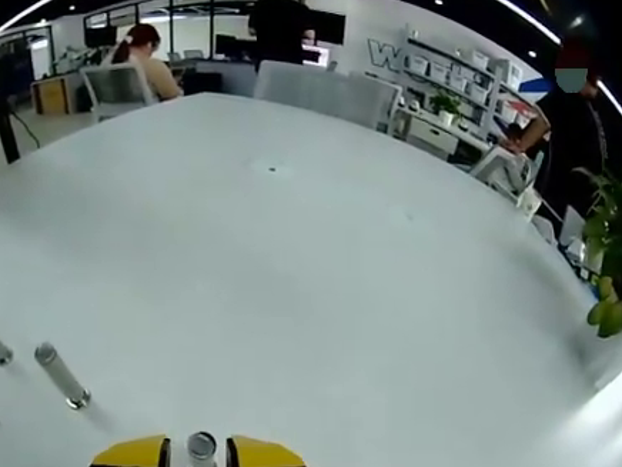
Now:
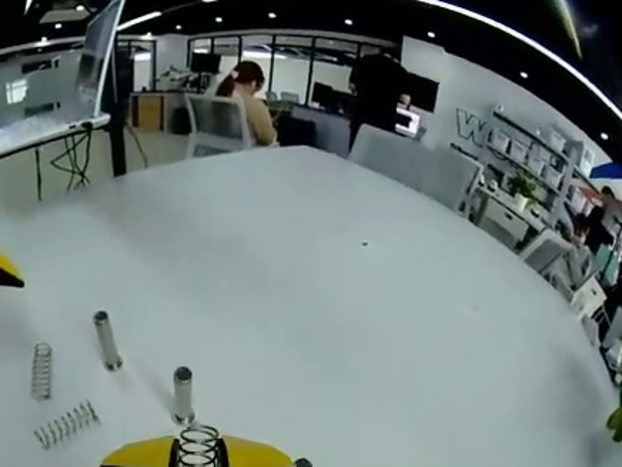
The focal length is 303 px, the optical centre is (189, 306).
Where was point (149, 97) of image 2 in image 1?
[49, 83]
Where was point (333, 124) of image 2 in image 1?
[239, 72]
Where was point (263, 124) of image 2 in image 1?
[165, 83]
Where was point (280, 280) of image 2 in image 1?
[176, 224]
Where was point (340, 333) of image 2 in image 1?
[252, 266]
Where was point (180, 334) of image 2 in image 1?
[68, 308]
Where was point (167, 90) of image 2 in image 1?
[67, 72]
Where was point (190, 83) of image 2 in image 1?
[90, 60]
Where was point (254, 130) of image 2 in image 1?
[156, 90]
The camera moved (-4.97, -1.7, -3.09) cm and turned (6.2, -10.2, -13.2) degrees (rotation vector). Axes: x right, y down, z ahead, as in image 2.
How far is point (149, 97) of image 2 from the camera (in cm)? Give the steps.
Match in image 1: (49, 83)
Lens distortion: too large to triangulate
Depth by eye ≈ 418.1 cm
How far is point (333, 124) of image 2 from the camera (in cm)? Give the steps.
Match in image 1: (239, 72)
Lens distortion: too large to triangulate
Depth by eye ≈ 374.9 cm
